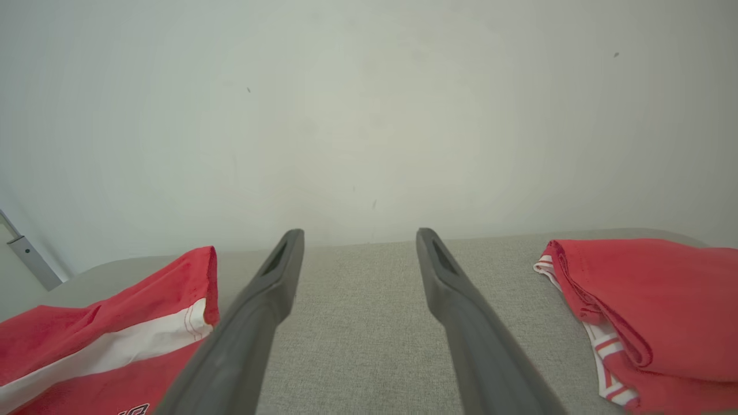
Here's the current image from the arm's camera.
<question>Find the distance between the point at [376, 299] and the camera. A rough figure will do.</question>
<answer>about 290 mm</answer>
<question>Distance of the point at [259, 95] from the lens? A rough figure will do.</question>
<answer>about 471 mm</answer>
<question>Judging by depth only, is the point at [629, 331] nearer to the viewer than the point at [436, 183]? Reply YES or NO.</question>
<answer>YES</answer>
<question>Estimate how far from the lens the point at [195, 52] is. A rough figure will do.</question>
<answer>about 457 mm</answer>
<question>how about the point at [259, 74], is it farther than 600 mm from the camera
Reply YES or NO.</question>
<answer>NO</answer>
